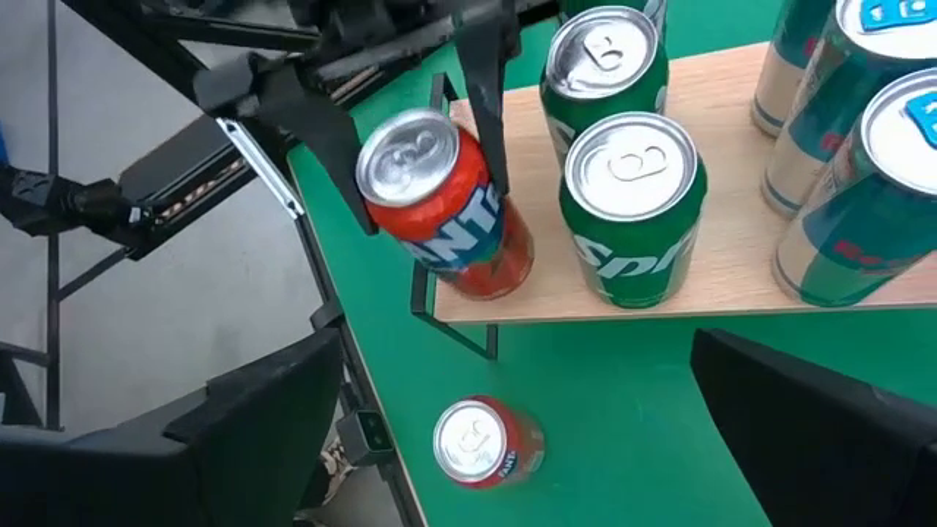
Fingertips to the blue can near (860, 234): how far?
17.0 cm
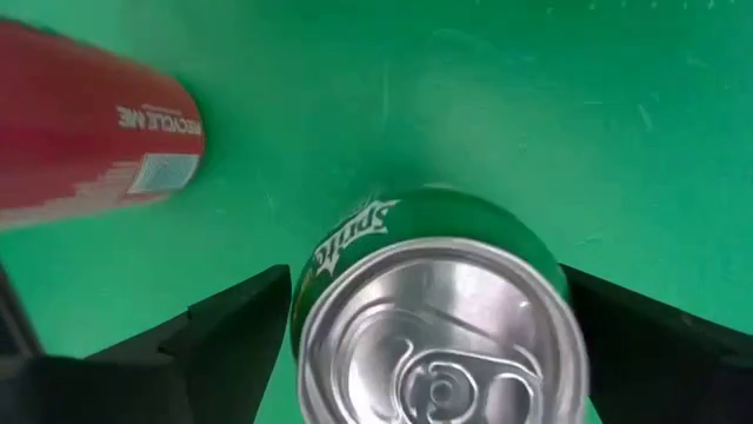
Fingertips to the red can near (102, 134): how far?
10.6 cm
